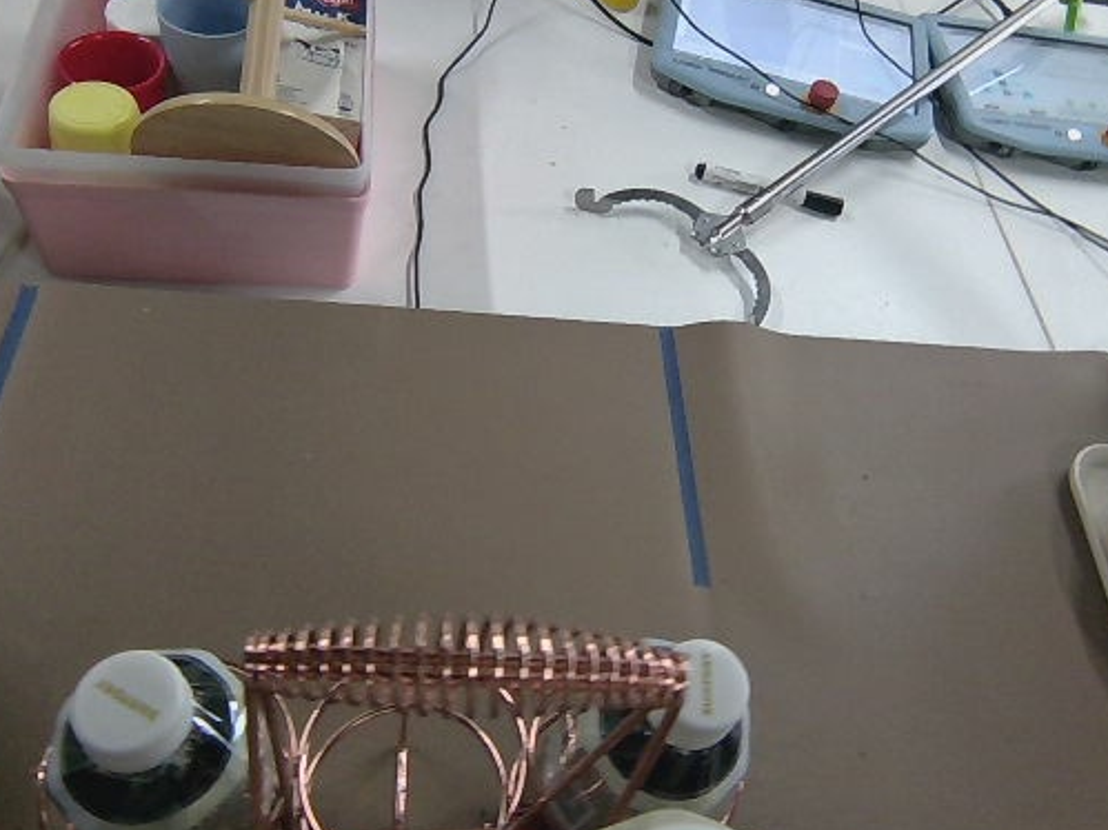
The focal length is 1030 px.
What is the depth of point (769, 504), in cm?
63.4
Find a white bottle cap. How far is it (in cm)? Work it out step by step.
Pixel: (132, 706)
Opposite edges: (101, 664), (165, 760)
Size in the image = sqrt((165 - 101)**2 + (760 - 664)**2) = 115 px
Actual size ~ 3.3 cm
Distance from the camera = focal length * actual size / size in the image = 1030 * 3.3 / 115 = 29.6 cm
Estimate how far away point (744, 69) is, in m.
1.046
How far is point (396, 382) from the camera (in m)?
0.635
